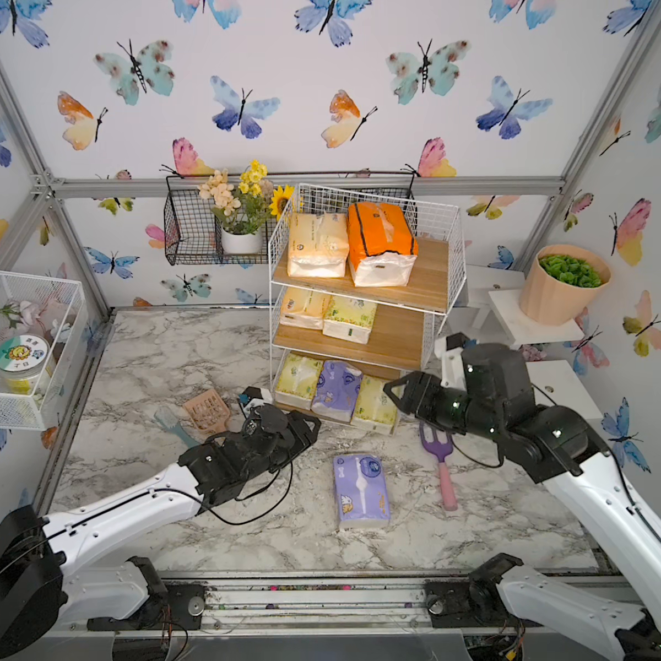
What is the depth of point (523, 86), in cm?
82.0
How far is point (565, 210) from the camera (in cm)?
97.9
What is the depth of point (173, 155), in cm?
91.7
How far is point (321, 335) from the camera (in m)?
0.84
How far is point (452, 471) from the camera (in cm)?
91.8
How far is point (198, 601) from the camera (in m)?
0.76
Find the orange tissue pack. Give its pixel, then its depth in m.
(382, 248), 0.656 m
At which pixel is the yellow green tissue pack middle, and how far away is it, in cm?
(344, 318), 80.0 cm
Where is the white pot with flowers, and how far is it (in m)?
(247, 201), 0.867 m
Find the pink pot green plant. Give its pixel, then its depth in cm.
(562, 283), 78.8 cm
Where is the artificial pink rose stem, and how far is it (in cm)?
(23, 314), 76.5 cm
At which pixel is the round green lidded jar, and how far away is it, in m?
(19, 359), 0.658 m
